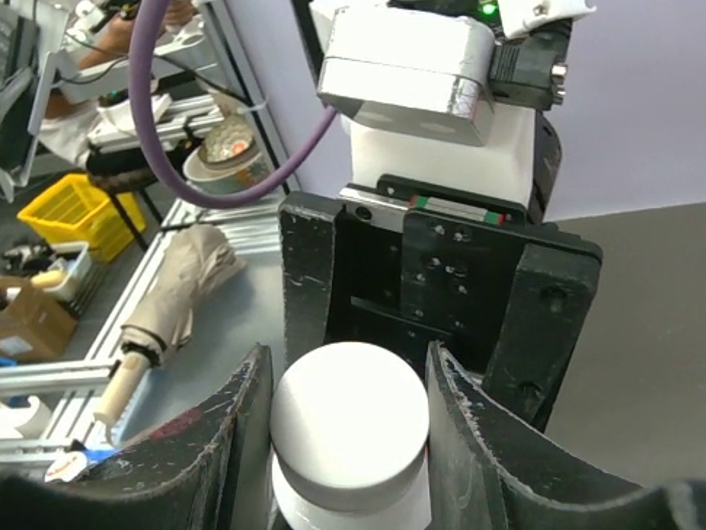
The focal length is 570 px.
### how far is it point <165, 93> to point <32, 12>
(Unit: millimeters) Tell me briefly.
Straight-line distance, point <165, 93> to point <32, 12>: 798mm.

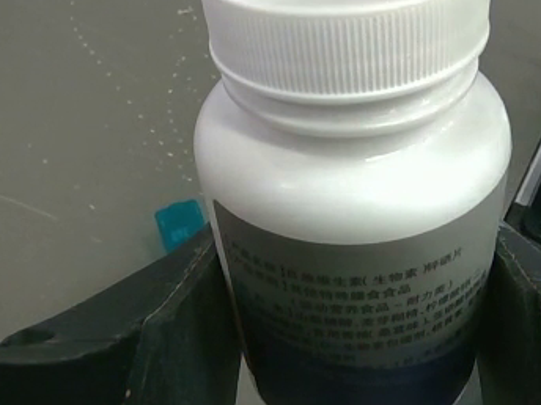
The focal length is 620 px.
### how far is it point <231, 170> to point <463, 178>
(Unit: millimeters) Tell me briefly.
Straight-line distance, point <231, 170> to point <463, 178>: 31mm.

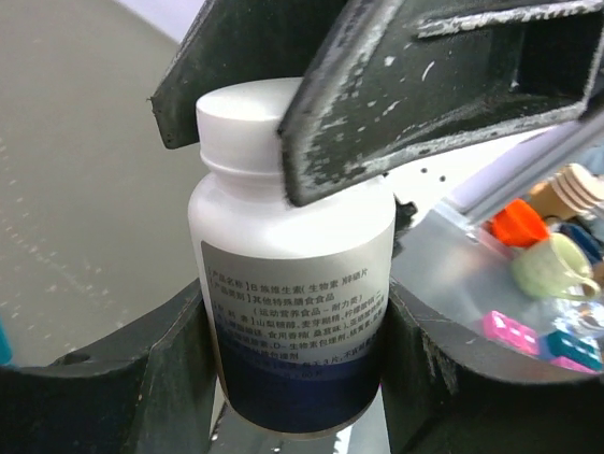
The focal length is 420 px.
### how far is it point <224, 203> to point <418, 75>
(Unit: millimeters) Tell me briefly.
Straight-line distance, point <224, 203> to point <418, 75>: 45mm.

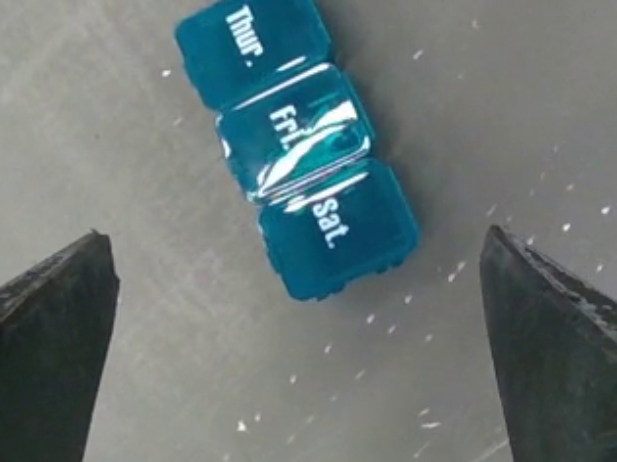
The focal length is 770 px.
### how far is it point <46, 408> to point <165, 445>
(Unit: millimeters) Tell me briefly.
Straight-line distance, point <46, 408> to point <165, 445>: 145mm.

